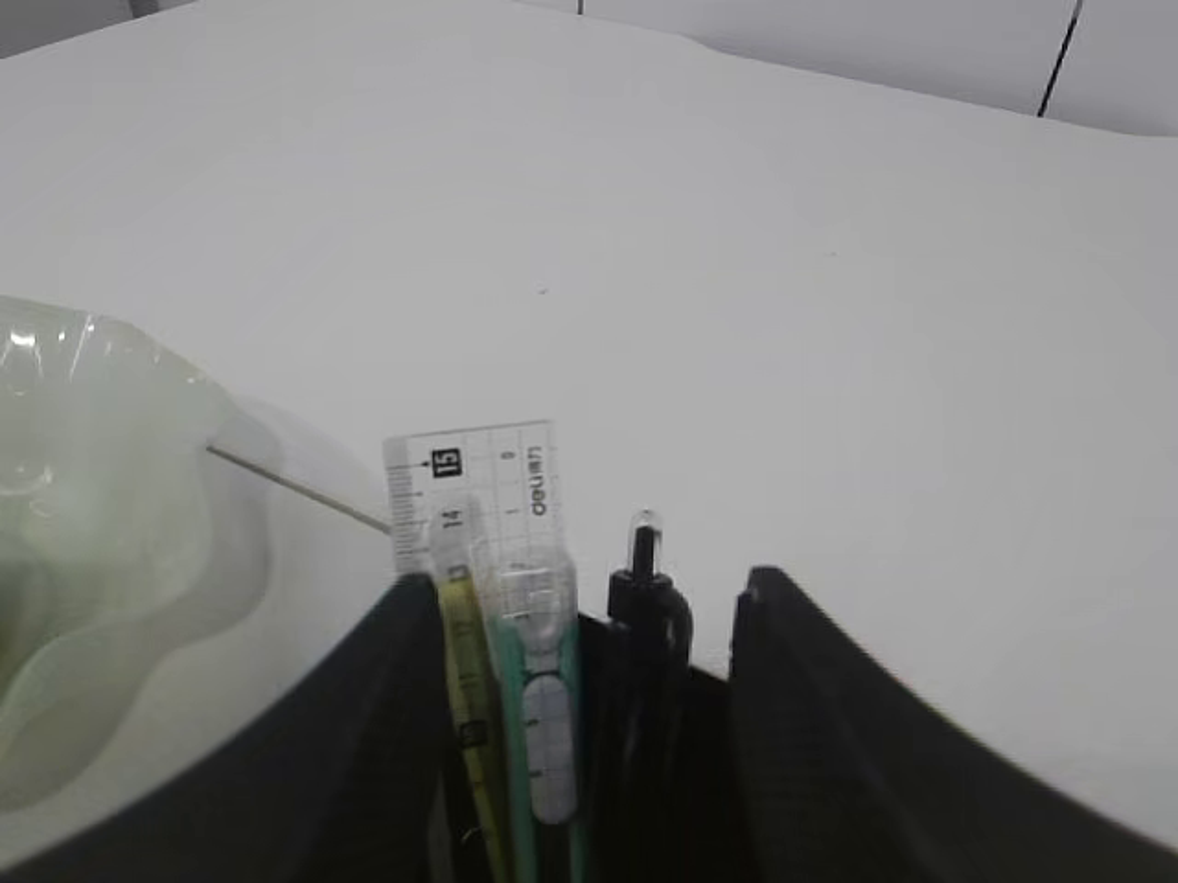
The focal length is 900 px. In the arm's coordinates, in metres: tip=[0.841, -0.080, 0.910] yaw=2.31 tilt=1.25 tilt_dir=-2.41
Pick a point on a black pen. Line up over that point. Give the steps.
Black pen: pixel (646, 619)
Going straight down, the gripper lands at: (564, 814)
Gap right in the picture ≈ 0.014 m
Gap up in the picture ≈ 0.023 m
Picture right, in the arm's axes = (cos(yaw), sin(yaw)) = (cos(2.31), sin(2.31)) = (-0.674, 0.739)
Picture up, in the arm's axes = (-sin(yaw), cos(yaw)) = (-0.739, -0.674)
Move = gap right × picture right + gap up × picture up = 0.014 × (-0.674, 0.739) + 0.023 × (-0.739, -0.674) = (-0.026, -0.005) m
New position = tip + move = (0.841, -0.080) + (-0.026, -0.005) = (0.815, -0.085) m
Distance to move = √((-0.026)² + (-0.005)²) = 0.026 m
Lined up before moving (within 0.02 m)? 0.026 ≥ 0.02, so no
